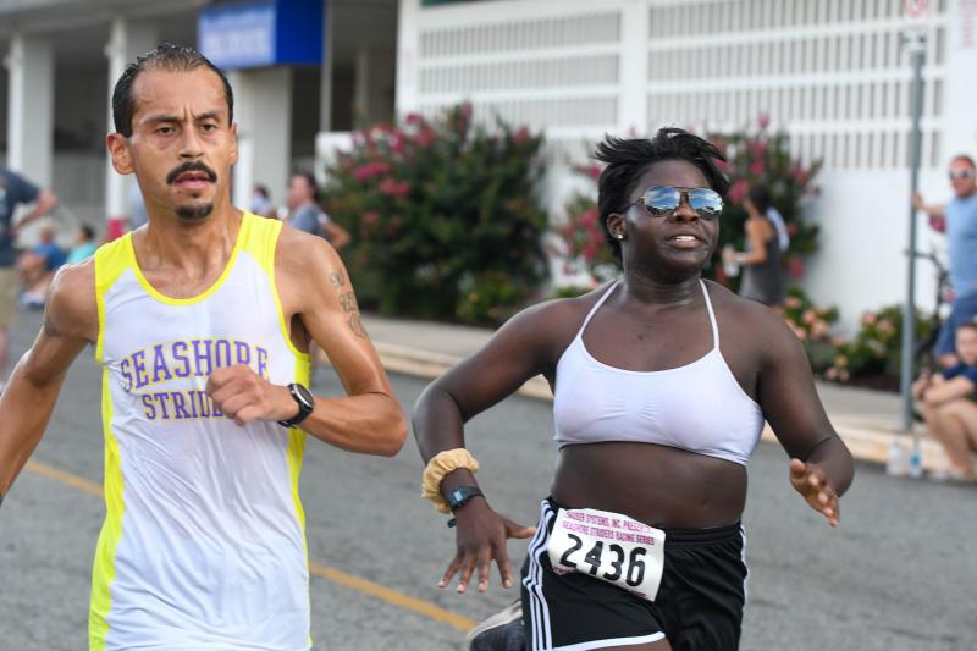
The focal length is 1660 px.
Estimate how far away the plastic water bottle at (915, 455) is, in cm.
1104.7
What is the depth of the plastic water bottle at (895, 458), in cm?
1110.2
